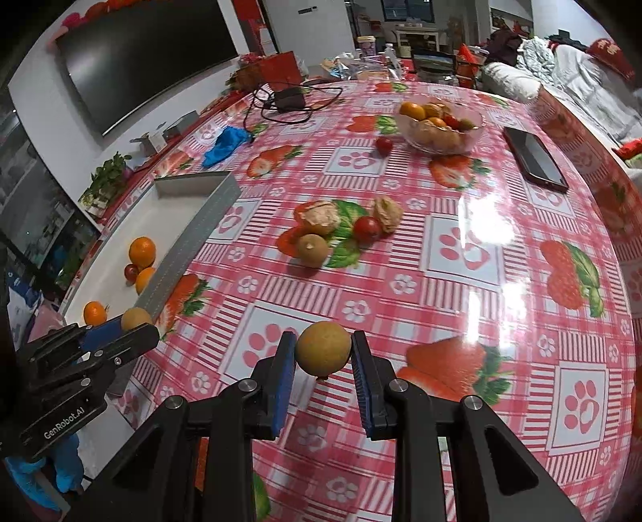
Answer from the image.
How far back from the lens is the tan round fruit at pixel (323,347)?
10.3 cm

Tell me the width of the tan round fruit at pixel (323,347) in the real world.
2.5 cm

